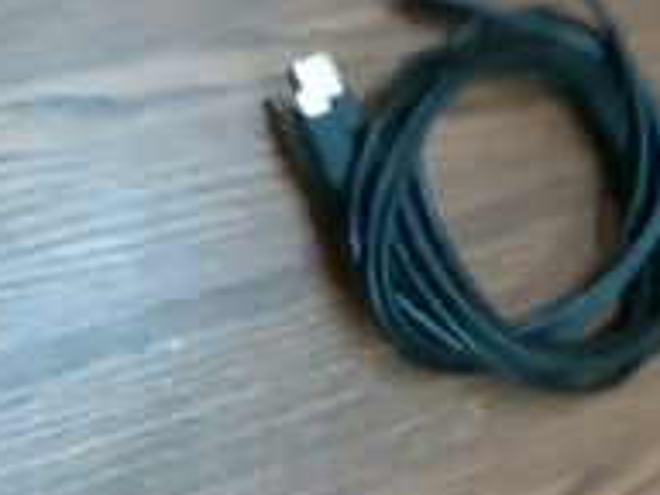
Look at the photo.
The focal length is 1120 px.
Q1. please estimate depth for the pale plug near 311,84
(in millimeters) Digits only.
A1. 346

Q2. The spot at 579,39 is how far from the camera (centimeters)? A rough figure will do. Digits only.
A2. 37

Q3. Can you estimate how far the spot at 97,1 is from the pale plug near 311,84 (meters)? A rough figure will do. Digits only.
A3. 0.07

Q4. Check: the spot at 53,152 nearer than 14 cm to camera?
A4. no

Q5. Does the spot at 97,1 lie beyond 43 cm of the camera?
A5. no

